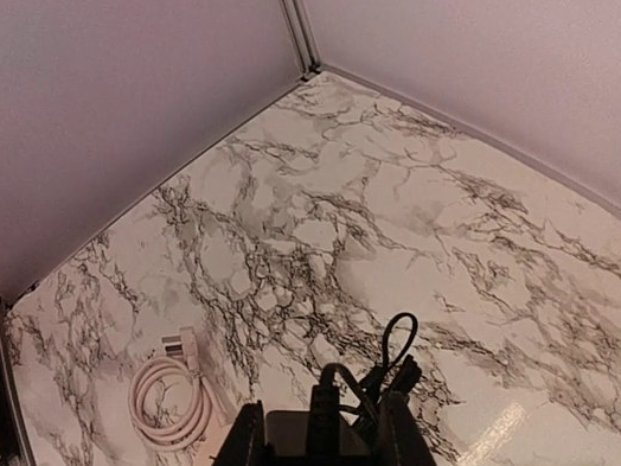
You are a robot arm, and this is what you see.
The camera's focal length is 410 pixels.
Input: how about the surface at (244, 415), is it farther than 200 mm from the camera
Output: no
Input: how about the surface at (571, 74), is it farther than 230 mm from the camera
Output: yes
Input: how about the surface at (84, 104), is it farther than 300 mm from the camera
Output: yes
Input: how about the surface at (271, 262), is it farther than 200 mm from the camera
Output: yes
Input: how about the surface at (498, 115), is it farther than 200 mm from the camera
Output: yes
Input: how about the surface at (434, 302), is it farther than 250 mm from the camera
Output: yes
